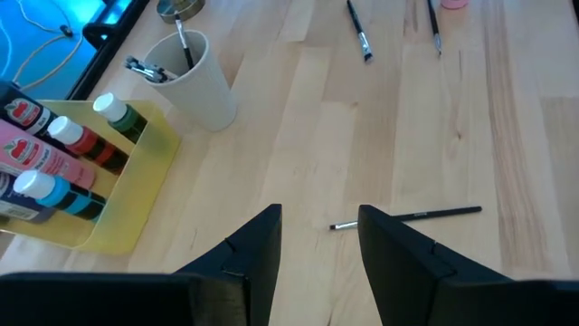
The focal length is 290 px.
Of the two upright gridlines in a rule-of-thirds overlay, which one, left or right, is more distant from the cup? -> right
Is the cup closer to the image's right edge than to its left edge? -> no
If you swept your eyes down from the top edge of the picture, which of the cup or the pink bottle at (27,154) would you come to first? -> the cup
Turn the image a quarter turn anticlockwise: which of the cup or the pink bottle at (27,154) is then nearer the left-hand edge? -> the cup
